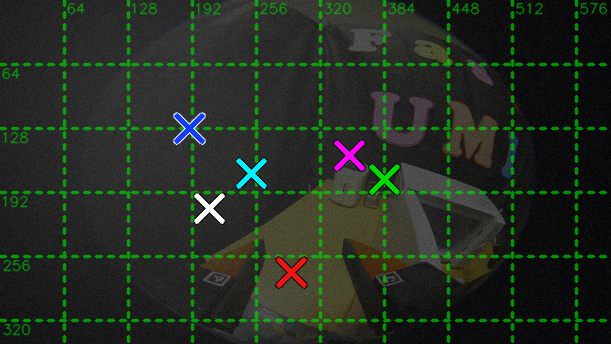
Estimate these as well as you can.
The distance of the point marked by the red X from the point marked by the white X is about 34.9 cm.
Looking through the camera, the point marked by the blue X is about 31.9 cm away.
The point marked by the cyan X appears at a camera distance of 54.4 cm.
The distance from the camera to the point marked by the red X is 29.3 cm.
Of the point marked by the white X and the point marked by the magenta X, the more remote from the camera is the point marked by the magenta X.
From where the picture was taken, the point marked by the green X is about 64.1 cm away.
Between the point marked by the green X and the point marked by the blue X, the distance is 78.6 cm.
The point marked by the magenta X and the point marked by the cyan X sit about 53.5 cm from each other.
